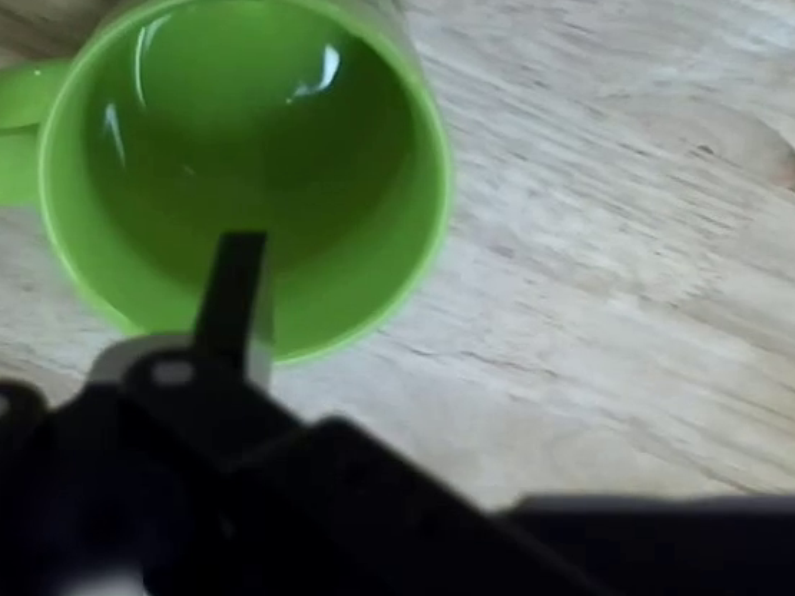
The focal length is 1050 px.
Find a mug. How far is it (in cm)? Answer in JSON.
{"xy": [242, 128], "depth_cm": 30.6}
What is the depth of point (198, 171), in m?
0.303
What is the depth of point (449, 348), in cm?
34.1
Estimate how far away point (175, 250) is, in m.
0.260
